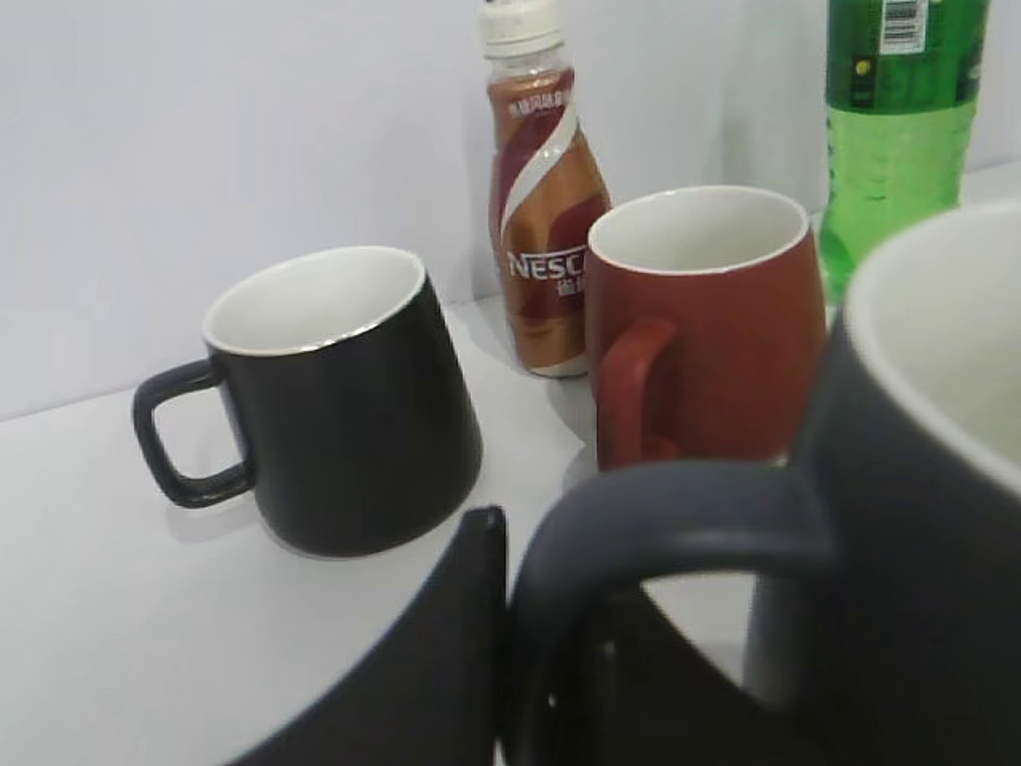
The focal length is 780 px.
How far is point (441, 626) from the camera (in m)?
0.084
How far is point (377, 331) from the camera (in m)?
0.253
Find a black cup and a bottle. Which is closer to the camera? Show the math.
Black cup: at (335, 367), depth ≈ 25.0 cm
Bottle: at (547, 200), depth ≈ 32.2 cm
Comparison: 25.0 < 32.2
Answer: black cup
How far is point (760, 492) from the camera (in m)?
0.081
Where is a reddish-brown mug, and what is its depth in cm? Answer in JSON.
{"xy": [704, 288], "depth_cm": 24.9}
